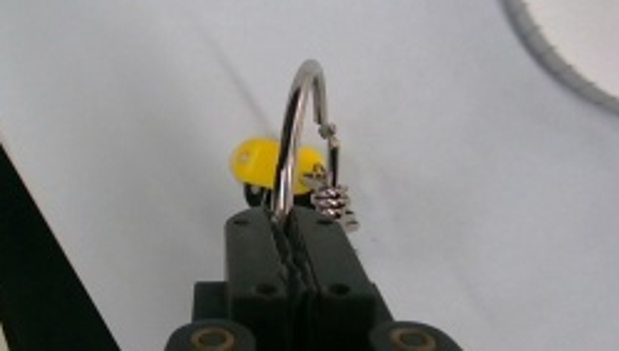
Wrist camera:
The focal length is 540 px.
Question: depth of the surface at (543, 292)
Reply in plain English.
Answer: The surface at (543, 292) is at a depth of 0.245m.

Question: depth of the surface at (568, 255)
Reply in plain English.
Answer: The surface at (568, 255) is at a depth of 0.243m.

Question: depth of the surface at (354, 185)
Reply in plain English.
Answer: The surface at (354, 185) is at a depth of 0.253m.

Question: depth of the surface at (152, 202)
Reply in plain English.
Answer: The surface at (152, 202) is at a depth of 0.265m.

